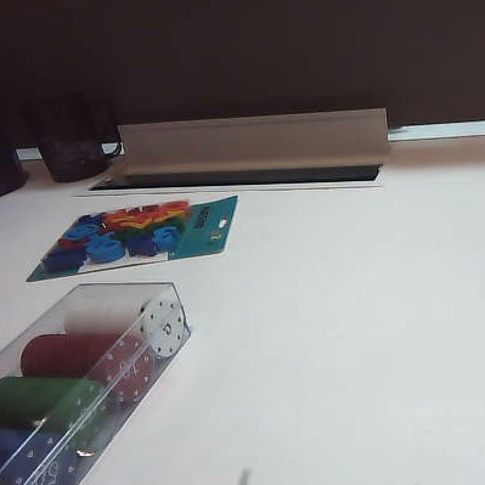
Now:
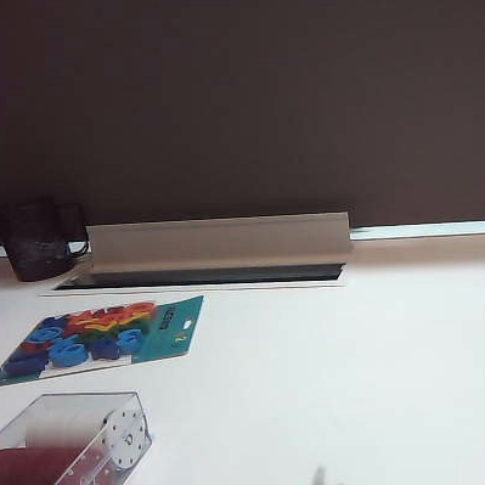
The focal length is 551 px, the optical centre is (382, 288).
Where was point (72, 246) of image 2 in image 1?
[104, 147]
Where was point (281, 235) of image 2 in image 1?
[316, 134]
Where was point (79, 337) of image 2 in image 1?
[115, 234]
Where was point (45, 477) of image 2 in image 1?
[85, 360]
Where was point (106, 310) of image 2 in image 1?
[141, 209]
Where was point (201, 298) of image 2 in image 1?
[235, 198]
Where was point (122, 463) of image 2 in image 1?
[161, 351]
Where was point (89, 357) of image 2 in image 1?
[126, 254]
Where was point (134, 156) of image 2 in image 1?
[161, 48]
